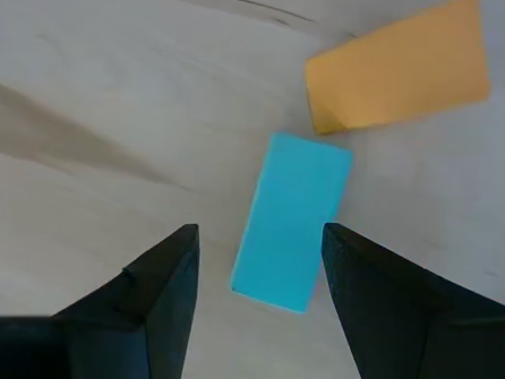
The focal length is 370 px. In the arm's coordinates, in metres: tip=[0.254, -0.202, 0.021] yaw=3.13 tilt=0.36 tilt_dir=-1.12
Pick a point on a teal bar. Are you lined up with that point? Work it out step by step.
Teal bar: at (290, 221)
Where the gripper would land: (270, 231)
Error right in the picture: about 0.007 m
Error up in the picture: about 0.004 m
Picture right, in the arm's axes = (cos(yaw), sin(yaw)) = (cos(3.13), sin(3.13)) = (-1.000, 0.012)
Picture up, in the arm's axes = (-sin(yaw), cos(yaw)) = (-0.012, -1.000)
Move = error right * picture right + error up * picture up = 0.007 * (-1.000, 0.012) + 0.004 * (-0.012, -1.000) = (-0.007, -0.004) m
New position = tip + move = (0.254, -0.202) + (-0.007, -0.004) = (0.247, -0.206) m
Distance to move = sqrt((-0.007)^2 + (-0.004)^2) = 0.008 m
Lined up (within 0.02 m)? 0.008 < 0.02, so yes
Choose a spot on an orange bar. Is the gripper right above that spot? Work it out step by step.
Orange bar: at (397, 65)
Where the gripper would land: (270, 231)
Error right in the picture: about 0.040 m
Error up in the picture: about 0.054 m
Picture right, in the arm's axes = (cos(yaw), sin(yaw)) = (cos(3.13), sin(3.13)) = (-1.000, 0.012)
Picture up, in the arm's axes = (-sin(yaw), cos(yaw)) = (-0.012, -1.000)
Move = error right * picture right + error up * picture up = 0.040 * (-1.000, 0.012) + 0.054 * (-0.012, -1.000) = (-0.041, -0.054) m
New position = tip + move = (0.254, -0.202) + (-0.041, -0.054) = (0.213, -0.256) m
Distance to move = sqrt((-0.041)^2 + (-0.054)^2) = 0.068 m
Lined up (within 0.02 m)? 0.068 >= 0.02, so no
